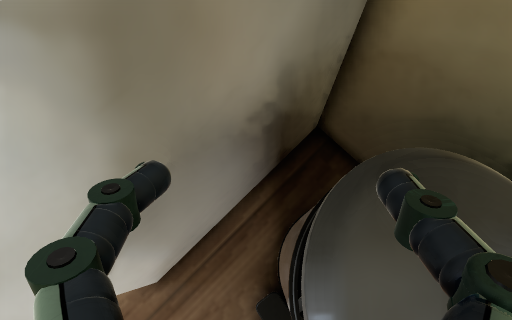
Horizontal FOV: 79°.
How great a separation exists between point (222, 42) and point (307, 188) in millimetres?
495

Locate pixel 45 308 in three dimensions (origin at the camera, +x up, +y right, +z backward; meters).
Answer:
(-0.023, -0.033, -0.049)

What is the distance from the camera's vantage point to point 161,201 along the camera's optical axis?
0.31 metres

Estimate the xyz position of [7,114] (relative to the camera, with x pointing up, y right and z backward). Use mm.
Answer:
(17, -96, -120)

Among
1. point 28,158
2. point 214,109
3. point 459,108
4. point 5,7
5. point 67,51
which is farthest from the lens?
point 459,108

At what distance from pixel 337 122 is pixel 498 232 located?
1.299 feet

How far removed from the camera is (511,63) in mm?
270

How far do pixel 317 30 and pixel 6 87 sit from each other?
250mm

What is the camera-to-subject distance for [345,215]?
229 millimetres

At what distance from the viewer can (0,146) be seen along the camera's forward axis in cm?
12.8

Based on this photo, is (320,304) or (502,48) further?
(502,48)

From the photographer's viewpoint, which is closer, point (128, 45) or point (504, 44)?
point (128, 45)

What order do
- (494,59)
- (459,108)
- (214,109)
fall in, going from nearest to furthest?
(214,109) < (494,59) < (459,108)

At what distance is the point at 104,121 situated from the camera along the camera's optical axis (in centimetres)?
16.4

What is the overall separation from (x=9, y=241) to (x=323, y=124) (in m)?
0.57

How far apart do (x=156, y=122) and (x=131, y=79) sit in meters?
0.05

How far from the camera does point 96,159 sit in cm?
18.3

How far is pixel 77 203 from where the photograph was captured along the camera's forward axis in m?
0.20

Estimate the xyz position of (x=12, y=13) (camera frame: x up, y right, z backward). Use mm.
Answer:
(45, -75, -97)

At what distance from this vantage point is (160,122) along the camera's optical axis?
20.5 centimetres

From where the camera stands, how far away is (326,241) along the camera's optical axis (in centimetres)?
22.4

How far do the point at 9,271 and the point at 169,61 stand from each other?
0.17 metres

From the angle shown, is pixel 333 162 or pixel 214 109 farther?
pixel 333 162
